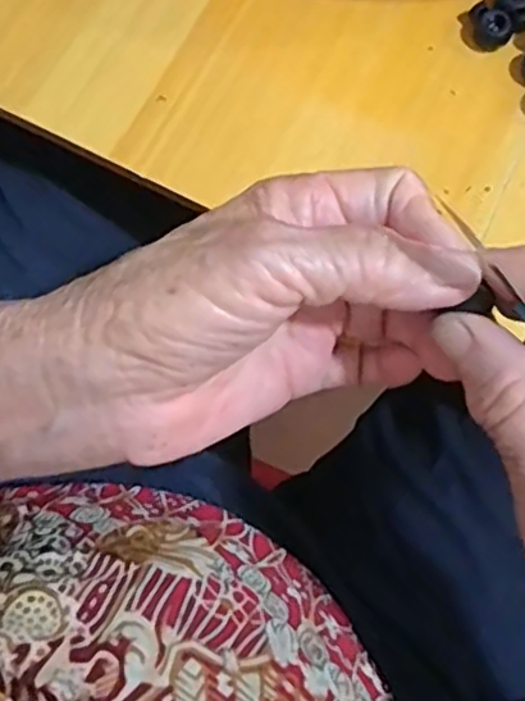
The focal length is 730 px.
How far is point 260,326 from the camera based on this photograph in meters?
0.20

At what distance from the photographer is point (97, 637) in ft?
0.87

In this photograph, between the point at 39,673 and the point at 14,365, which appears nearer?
the point at 14,365

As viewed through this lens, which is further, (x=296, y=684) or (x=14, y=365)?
(x=296, y=684)

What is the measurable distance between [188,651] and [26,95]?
0.24 m

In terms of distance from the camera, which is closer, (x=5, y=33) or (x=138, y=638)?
(x=138, y=638)

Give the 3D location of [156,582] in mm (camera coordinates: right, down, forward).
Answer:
(-37, 83, 282)

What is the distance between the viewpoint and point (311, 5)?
0.33 metres

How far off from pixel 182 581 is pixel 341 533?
0.14 m

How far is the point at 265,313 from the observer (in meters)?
0.20

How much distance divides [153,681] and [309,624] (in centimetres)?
7.0

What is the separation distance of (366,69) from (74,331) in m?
0.20

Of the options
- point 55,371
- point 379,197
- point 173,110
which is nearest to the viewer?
point 55,371

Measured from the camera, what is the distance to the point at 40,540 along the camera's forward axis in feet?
0.98

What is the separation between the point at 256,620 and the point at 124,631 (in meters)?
0.05

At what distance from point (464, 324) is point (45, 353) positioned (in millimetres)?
116

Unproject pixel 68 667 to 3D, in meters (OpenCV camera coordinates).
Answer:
(-0.062, 0.101, 0.257)

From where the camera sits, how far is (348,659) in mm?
306

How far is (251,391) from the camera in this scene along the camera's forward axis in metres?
0.24

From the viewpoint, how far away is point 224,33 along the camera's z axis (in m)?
0.33

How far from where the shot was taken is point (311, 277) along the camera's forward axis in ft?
0.63

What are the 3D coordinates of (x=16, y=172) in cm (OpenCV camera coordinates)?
(-13.4, -9.8, 40.3)

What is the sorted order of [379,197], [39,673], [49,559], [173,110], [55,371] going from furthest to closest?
[173,110]
[49,559]
[39,673]
[379,197]
[55,371]
